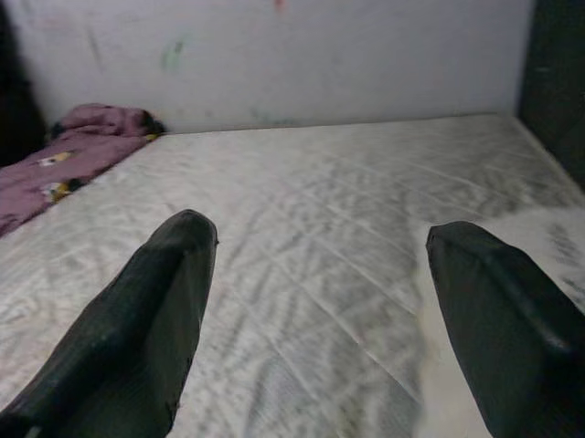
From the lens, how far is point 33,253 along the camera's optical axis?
0.851m

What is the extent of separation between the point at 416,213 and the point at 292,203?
27.4 cm

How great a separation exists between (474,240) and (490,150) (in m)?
0.988

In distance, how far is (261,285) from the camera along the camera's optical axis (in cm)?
63.7

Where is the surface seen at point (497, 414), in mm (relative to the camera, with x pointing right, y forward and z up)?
(40, 72, -39)

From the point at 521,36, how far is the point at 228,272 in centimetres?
102.2

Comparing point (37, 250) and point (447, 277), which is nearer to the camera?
point (447, 277)

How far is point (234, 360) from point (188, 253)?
480 mm

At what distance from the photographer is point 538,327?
0.199ft

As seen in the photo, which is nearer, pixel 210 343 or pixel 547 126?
pixel 210 343

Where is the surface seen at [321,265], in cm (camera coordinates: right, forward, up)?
(5.2, 65.9, -9.2)

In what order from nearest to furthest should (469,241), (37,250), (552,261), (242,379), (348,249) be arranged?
(469,241) → (552,261) → (242,379) → (348,249) → (37,250)

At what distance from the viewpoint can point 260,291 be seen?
62.4 centimetres

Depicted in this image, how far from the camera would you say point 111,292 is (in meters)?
0.064

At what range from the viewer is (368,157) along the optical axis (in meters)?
1.021

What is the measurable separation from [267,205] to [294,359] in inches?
17.02

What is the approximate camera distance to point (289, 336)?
0.535 m

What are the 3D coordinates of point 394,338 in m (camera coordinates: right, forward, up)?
(0.140, 0.509, -0.171)

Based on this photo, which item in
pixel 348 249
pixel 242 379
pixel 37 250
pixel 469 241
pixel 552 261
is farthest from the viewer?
pixel 37 250

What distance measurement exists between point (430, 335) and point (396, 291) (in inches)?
7.24

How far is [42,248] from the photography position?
86.2 centimetres

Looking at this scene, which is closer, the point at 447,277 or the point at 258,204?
the point at 447,277

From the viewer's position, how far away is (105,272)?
738 mm
